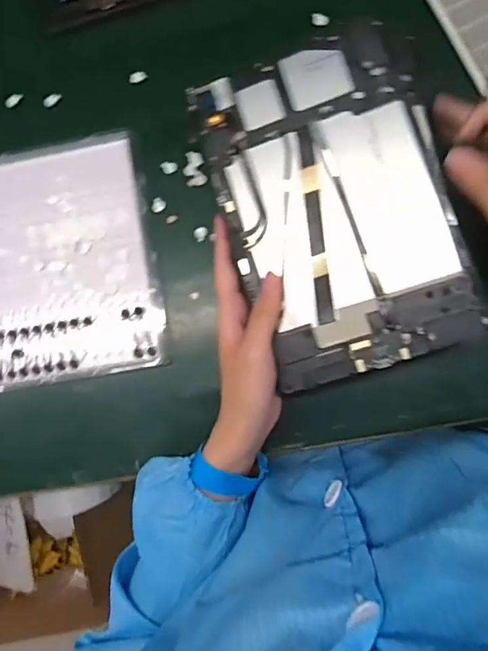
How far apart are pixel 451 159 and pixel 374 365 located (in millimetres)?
151

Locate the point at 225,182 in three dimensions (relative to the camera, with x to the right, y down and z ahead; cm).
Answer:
(-1.4, -10.9, 37.2)

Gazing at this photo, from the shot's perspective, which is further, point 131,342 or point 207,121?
point 131,342

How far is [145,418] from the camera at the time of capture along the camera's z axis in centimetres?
45.2

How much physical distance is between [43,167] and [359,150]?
28.5 cm

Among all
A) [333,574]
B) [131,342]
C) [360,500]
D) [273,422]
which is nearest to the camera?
[333,574]

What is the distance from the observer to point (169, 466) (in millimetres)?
406

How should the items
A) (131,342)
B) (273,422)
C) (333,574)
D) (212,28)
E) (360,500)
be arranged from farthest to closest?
(212,28) > (131,342) > (273,422) > (360,500) > (333,574)

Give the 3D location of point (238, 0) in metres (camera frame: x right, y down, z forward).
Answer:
(-0.006, -0.390, 0.577)

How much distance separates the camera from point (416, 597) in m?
0.239

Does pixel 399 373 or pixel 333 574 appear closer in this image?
pixel 333 574

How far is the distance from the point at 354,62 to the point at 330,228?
0.391 feet

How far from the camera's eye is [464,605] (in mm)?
231

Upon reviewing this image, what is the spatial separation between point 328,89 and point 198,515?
32.7 cm

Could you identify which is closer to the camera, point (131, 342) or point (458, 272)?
point (458, 272)

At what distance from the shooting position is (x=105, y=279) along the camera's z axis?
43.8cm

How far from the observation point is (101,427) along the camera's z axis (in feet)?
1.495

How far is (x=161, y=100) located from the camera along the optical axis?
1.479ft

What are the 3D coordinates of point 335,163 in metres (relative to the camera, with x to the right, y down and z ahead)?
(0.066, -0.117, 0.355)

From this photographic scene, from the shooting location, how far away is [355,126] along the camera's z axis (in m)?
0.354

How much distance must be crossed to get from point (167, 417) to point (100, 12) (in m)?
0.387

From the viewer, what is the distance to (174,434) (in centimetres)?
44.7

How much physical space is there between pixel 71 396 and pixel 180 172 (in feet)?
0.759
